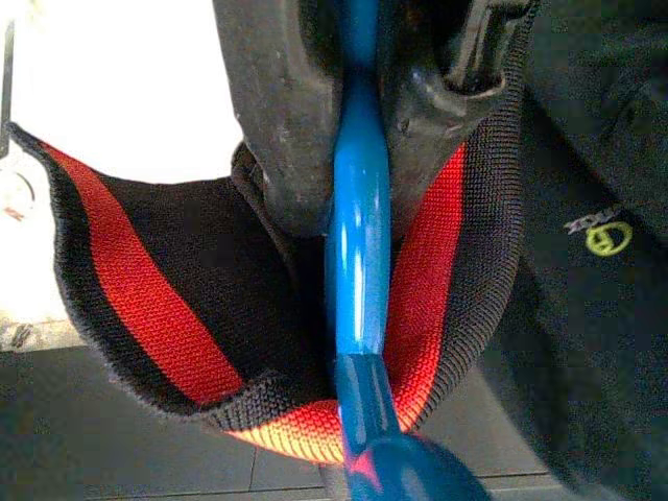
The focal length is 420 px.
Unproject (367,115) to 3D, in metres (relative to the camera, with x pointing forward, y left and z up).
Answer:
(0.063, -0.005, 0.021)

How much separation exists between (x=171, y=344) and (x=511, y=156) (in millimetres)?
85

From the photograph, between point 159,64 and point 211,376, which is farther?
point 159,64

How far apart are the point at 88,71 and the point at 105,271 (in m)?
0.890

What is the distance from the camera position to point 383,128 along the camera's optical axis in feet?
0.207

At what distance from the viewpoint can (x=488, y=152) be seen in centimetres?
9.1

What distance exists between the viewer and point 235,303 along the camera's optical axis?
8.7 cm

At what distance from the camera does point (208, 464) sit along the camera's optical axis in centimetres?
66.4

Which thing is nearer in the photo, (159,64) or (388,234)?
(388,234)

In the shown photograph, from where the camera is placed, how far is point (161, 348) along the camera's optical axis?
0.076 metres

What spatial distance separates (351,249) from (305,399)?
1.15 inches

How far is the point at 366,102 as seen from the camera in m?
0.063

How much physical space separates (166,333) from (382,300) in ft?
0.133

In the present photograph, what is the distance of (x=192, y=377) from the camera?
0.248 feet

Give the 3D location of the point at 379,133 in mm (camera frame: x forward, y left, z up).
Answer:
(62, -7, 18)

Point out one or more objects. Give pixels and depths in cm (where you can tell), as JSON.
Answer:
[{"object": "blue hanger", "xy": [355, 270]}, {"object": "red-striped knit collar", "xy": [137, 314], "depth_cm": 7.6}]

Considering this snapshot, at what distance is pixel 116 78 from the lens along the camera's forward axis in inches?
30.94
